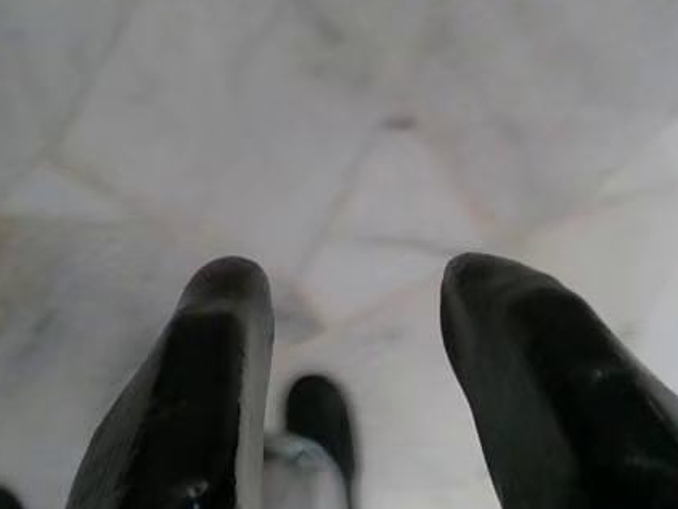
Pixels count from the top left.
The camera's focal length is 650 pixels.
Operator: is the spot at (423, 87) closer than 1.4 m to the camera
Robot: yes
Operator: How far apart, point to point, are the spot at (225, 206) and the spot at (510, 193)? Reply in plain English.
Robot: I'd say 0.306 m.
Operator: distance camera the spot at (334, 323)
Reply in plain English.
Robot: Roughly 0.686 m.
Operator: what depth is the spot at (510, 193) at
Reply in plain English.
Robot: Somewhere near 0.688 m.
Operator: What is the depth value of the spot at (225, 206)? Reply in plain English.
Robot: That's 0.716 m.
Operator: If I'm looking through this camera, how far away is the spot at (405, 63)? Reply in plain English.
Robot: Looks like 0.725 m.
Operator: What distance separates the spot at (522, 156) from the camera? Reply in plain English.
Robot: 0.693 m.
